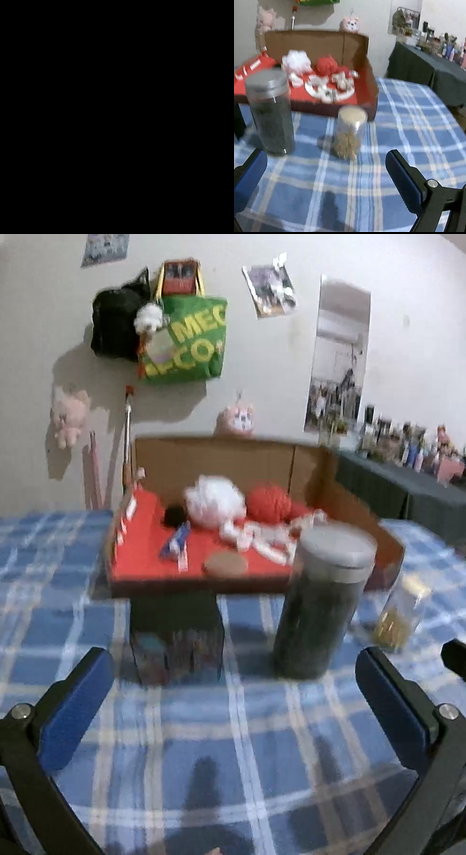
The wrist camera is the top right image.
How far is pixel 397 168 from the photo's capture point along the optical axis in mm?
94

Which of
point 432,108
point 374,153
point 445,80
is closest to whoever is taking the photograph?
point 374,153

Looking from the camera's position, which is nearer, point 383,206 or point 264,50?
point 383,206

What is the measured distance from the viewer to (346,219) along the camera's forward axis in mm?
159

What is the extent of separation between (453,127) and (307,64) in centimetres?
45.2

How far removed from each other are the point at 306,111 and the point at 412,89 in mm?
362

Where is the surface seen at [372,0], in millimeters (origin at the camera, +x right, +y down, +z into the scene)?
(233, -941, 986)

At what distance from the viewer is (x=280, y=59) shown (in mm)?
472

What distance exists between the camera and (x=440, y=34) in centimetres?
114.1

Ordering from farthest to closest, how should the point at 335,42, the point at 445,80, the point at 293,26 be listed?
1. the point at 293,26
2. the point at 445,80
3. the point at 335,42

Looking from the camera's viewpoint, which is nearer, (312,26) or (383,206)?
(383,206)

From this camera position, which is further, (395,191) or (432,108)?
(432,108)

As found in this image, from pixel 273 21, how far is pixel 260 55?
0.95 metres

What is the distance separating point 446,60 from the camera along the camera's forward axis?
1.01m

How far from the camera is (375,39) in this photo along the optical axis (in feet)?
3.95

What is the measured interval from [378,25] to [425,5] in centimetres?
53.2

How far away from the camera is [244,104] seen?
0.915 feet

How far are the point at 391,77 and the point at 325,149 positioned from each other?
1.20m

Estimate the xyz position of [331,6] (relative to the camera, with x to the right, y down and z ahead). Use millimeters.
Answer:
(-115, -899, 1011)

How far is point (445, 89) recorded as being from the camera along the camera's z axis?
73.9 centimetres

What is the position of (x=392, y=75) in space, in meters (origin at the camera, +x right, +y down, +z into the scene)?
(0.386, -0.349, 1.294)

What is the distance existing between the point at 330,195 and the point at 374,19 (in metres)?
1.31

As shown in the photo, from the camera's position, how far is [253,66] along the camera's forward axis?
0.38 meters
